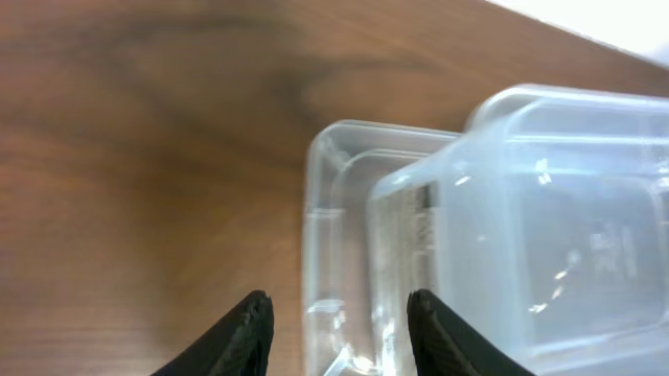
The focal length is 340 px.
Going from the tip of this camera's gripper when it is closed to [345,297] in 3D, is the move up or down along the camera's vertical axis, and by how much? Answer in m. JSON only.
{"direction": "down", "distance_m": 0.023}

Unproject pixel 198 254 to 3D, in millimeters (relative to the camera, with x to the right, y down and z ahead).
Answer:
(-63, 30, 153)

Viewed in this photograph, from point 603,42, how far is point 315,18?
0.834 ft

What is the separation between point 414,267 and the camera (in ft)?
0.62

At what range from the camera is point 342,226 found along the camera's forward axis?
0.593 feet

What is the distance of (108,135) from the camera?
146 millimetres

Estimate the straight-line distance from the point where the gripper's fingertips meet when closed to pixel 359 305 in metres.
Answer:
0.09

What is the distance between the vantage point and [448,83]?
22.0 centimetres

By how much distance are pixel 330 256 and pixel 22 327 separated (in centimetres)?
12.7

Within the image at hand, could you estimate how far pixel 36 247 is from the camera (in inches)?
5.22

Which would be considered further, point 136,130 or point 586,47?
point 586,47

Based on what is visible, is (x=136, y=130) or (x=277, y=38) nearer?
(x=136, y=130)

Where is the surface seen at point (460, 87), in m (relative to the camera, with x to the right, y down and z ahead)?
(0.081, -0.067, 0.223)

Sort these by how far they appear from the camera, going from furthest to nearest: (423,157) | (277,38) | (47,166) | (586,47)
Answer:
(586,47) → (423,157) → (277,38) → (47,166)

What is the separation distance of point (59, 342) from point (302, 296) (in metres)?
0.10

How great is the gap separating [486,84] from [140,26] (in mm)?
208

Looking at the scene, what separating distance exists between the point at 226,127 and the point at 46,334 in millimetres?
110

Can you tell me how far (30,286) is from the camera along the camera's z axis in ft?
0.43

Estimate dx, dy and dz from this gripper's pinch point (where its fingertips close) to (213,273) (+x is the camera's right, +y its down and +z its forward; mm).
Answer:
(-55, 5, 60)

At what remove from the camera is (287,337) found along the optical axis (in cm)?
16.3

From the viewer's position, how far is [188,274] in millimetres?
151

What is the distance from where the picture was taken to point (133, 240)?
0.476 feet

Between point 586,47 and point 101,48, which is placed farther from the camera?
point 586,47

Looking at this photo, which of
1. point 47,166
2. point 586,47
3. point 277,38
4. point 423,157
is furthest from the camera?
point 586,47

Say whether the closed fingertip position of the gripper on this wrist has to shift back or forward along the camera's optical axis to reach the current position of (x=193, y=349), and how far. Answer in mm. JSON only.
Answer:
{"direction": "back", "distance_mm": 34}

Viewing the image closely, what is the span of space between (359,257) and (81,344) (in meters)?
0.13

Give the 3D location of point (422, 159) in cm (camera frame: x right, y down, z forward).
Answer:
(5.2, -1.8, 20.5)
